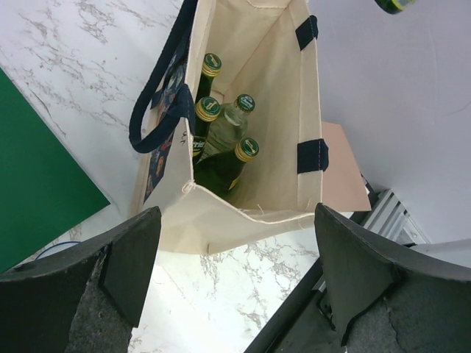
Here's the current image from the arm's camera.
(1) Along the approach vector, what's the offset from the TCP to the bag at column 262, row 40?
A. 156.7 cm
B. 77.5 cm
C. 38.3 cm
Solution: C
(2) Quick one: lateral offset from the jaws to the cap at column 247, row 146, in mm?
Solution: Right by 12 mm.
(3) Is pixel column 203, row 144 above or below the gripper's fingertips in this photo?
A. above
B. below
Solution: A
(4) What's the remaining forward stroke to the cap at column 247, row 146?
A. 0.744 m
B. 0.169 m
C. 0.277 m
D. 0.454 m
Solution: B
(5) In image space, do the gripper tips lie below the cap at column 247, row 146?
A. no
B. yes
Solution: B
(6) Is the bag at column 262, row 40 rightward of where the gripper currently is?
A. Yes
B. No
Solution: A
